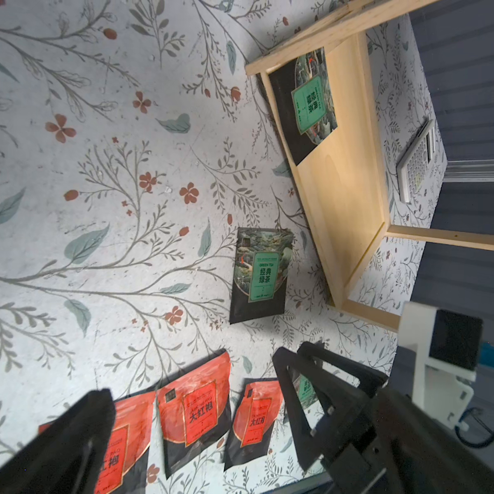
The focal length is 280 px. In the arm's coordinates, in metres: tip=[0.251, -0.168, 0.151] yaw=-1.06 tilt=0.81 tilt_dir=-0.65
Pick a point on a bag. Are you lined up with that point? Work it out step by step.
Bag: pixel (195, 398)
Where the gripper would land, going straight down: (103, 297)
Offset right in the image ≈ 0.070 m
Offset up in the image ≈ -0.107 m
Image right, in the arm's axes = (cos(yaw), sin(yaw)) = (cos(-1.06), sin(-1.06)) = (0.489, -0.872)
Image up, in the arm's axes = (-sin(yaw), cos(yaw)) = (0.872, 0.489)
Move = offset right * image right + offset up * image up = 0.070 * (0.489, -0.872) + (-0.107) * (0.872, 0.489) = (-0.059, -0.113) m
Target = tip + move = (0.251, -0.168) + (-0.059, -0.113) = (0.192, -0.281) m
Length of the move = sqrt((-0.059)^2 + (-0.113)^2) = 0.127 m
Lined up (within 0.02 m)? 0.127 >= 0.02, so no
